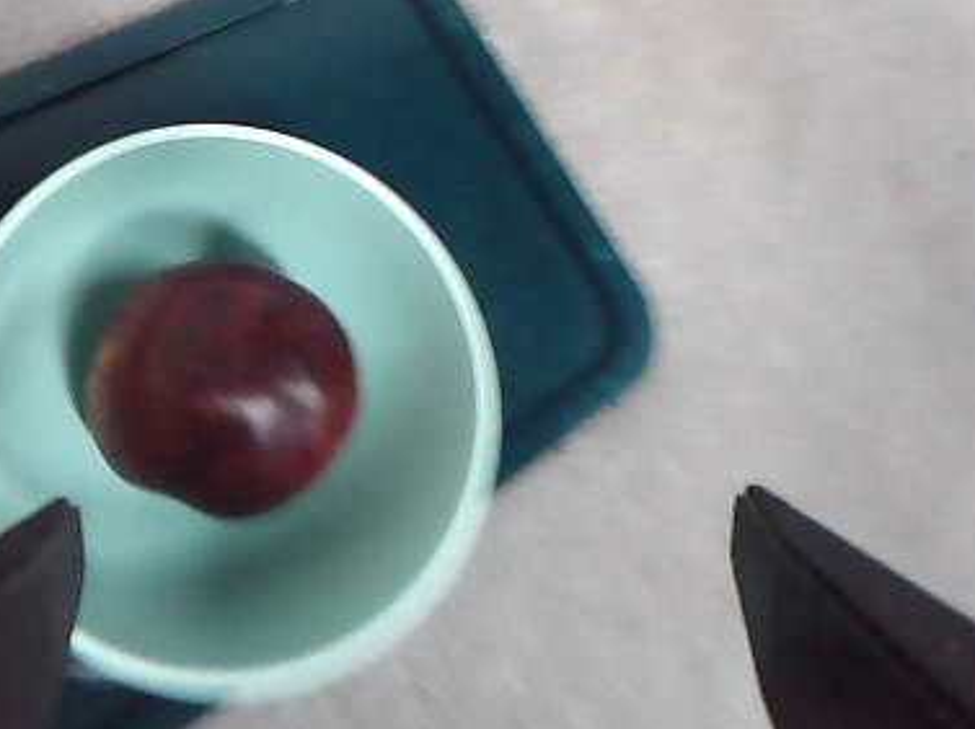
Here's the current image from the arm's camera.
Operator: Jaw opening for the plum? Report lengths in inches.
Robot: 2.4
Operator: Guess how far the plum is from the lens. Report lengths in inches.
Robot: 10.2
